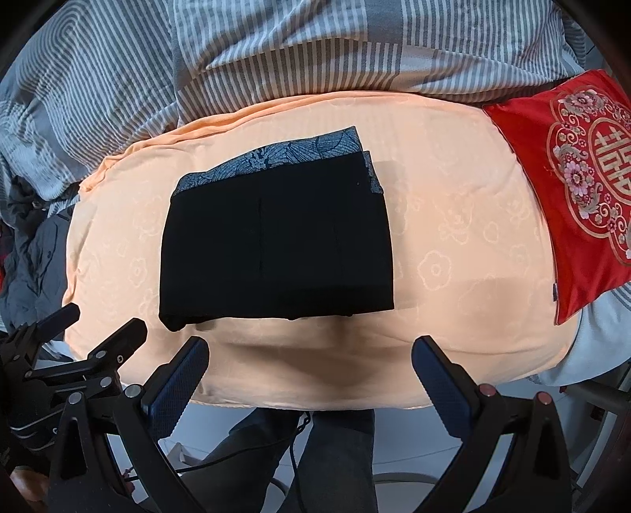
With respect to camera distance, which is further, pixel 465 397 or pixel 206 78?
pixel 206 78

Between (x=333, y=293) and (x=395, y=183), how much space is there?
18.6 cm

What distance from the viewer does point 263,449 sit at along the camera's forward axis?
0.39 meters

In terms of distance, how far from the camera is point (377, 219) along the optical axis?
0.22 meters

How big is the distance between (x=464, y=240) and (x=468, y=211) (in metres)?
0.04

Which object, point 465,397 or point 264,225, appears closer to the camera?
point 465,397

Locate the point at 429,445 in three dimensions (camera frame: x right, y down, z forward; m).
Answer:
(0.536, 0.803, 0.803)

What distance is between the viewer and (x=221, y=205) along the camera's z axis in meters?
0.26

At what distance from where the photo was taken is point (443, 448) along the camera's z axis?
793mm

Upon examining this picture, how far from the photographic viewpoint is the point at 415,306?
0.883 ft

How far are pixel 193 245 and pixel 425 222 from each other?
11.13 inches

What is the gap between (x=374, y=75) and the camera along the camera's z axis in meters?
0.29

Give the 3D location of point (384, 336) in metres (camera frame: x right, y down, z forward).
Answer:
(0.086, 0.078, 0.273)

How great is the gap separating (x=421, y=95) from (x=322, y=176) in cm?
30.0

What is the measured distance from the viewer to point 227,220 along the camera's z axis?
24.8cm

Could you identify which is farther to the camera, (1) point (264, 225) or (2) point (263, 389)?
(2) point (263, 389)

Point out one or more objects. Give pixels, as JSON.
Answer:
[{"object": "red embroidered cushion", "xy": [571, 165]}]

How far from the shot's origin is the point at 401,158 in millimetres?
306
